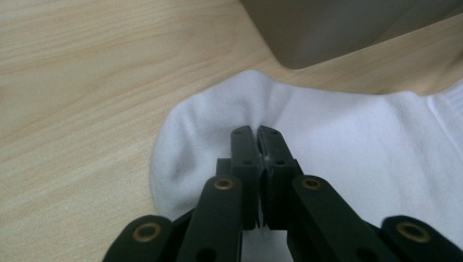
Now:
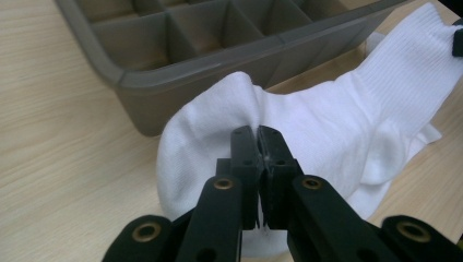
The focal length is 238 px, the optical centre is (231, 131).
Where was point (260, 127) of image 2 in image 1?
moved
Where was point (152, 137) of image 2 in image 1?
[294, 70]
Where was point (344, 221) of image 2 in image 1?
on the gripper
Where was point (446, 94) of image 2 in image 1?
out of view
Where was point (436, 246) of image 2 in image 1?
on the gripper
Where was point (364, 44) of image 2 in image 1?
out of view
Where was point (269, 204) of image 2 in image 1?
on the gripper
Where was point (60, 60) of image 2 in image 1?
out of view
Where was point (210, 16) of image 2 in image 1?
out of view
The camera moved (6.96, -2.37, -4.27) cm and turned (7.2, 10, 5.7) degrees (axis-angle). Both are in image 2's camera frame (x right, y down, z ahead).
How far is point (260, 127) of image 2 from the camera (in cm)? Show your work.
Match in image 1: it moved, so can't triangulate
Depth by eye ≈ 10.1 cm
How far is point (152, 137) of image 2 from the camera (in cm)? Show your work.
Match in image 1: (294, 70)
Lens distortion: small
Without the rotation = (294, 70) rotated by (-7.2, -10, -5.7) degrees = (246, 99)
Shift in x = 246 - 152 = 94 px
Pixels from centre = 246 - 231 = 15 px
Depth = (focal length · move right - pixels from centre · move ahead) / shift = (238 · 6.96 - 15 · (-4.27)) / 94 = (1656.48 - (-64.05)) / 94 = 1720.53 / 94 = 18.3 cm
